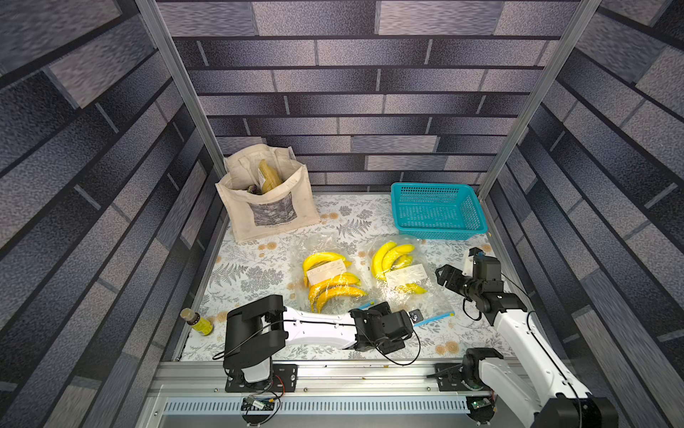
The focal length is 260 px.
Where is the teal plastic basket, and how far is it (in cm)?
(422, 210), 117.3 cm
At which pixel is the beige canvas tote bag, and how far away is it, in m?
(291, 205), 0.984 m
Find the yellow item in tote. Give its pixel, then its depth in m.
(273, 179), 0.952 m
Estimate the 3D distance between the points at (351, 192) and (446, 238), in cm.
48.2
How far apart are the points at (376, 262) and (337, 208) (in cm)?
35.8
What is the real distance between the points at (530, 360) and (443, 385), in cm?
34.7
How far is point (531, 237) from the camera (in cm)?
94.1
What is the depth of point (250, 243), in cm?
105.9
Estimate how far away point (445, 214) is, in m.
1.163
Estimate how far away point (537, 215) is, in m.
0.911
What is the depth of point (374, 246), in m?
0.967
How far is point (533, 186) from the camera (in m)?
0.929
